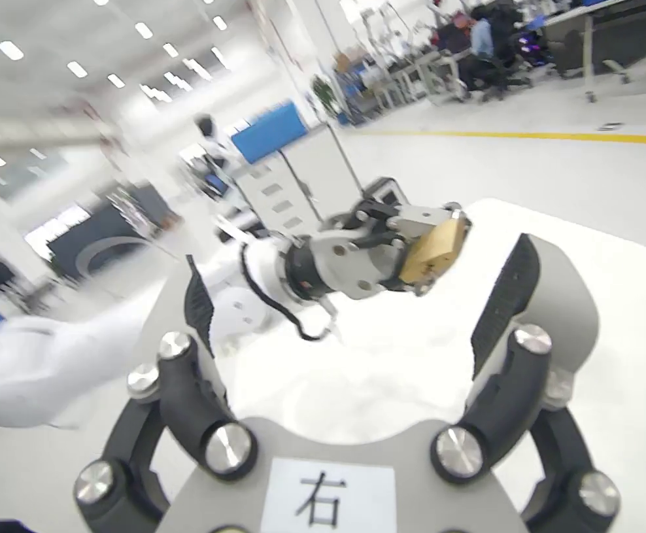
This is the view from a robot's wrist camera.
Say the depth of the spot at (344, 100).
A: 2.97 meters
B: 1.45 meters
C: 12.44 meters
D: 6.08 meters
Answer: D
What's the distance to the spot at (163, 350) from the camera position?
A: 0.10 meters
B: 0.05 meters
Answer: A
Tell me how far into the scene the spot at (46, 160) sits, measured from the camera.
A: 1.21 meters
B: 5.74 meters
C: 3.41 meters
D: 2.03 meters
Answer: B
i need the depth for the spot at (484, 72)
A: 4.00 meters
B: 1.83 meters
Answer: A
